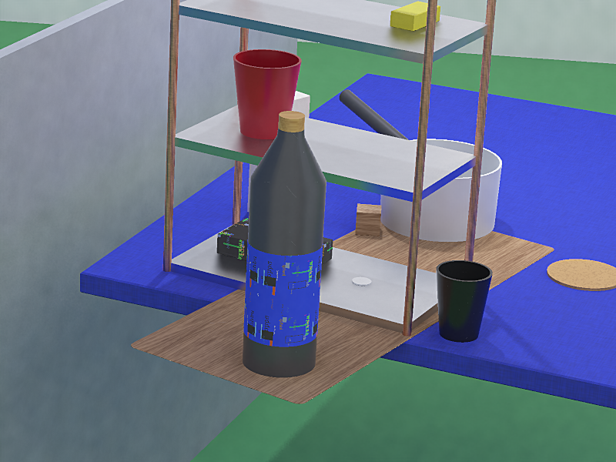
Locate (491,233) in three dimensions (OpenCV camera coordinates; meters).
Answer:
(0.260, 0.004, 2.851)

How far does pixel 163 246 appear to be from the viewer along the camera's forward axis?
264.7 centimetres

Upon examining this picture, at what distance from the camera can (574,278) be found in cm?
270.1

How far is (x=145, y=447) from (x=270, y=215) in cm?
109.7

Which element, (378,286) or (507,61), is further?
(507,61)

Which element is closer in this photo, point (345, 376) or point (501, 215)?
point (345, 376)

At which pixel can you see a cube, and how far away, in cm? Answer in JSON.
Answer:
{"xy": [368, 219], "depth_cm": 280.9}

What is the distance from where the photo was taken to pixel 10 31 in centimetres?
597.5

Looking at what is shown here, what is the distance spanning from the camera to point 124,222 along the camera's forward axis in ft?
10.07

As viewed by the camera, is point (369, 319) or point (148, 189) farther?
point (148, 189)

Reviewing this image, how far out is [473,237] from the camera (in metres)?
2.62

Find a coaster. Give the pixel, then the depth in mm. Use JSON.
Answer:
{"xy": [583, 274], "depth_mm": 2716}

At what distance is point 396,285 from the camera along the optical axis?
2.62m

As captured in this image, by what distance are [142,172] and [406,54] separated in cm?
80.8

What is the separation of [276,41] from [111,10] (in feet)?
2.16

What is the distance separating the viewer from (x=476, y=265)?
251.2 cm

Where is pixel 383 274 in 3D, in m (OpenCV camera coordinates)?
(0.099, 0.057, 2.655)

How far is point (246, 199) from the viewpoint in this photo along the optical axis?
292.8 centimetres

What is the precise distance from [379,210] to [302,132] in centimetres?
53.5
